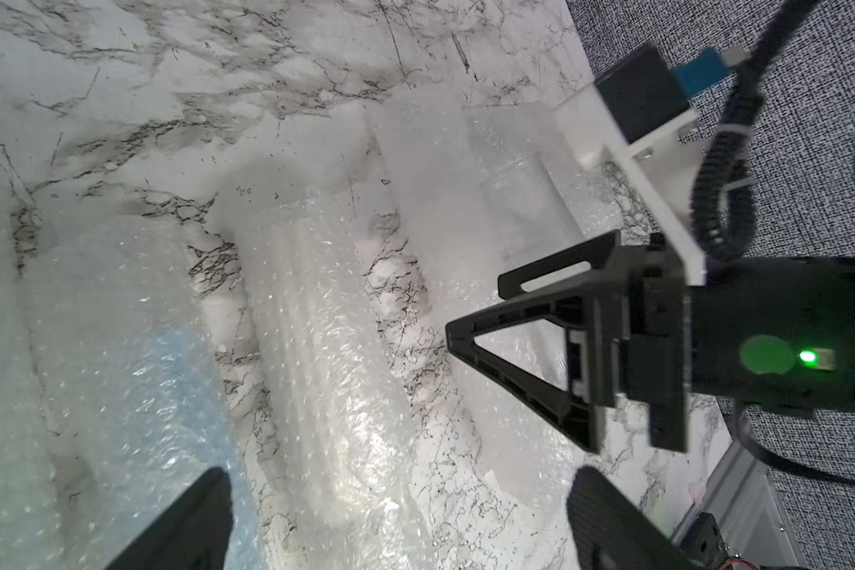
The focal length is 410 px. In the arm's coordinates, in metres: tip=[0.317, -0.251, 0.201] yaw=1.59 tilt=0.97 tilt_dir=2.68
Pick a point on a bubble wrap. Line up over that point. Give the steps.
Bubble wrap: at (119, 335)
Spot straight below the gripper: (237, 447)
Offset right in the picture ≈ -0.059 m
Offset up in the picture ≈ 0.046 m
Picture right, in the arm's axes = (cos(yaw), sin(yaw)) = (cos(1.59), sin(1.59)) = (-0.019, 1.000)
Picture up, in the arm's axes = (-sin(yaw), cos(yaw)) = (-1.000, -0.019)
Move = offset right * picture right + offset up * picture up = -0.059 * (-0.019, 1.000) + 0.046 * (-1.000, -0.019) = (-0.045, -0.060) m
Target = tip + move = (0.317, -0.251) + (-0.045, -0.060) = (0.272, -0.311) m
Length of the move = sqrt((-0.045)^2 + (-0.060)^2) = 0.075 m
Lined up before moving (within 0.02 m)? 0.075 >= 0.02, so no
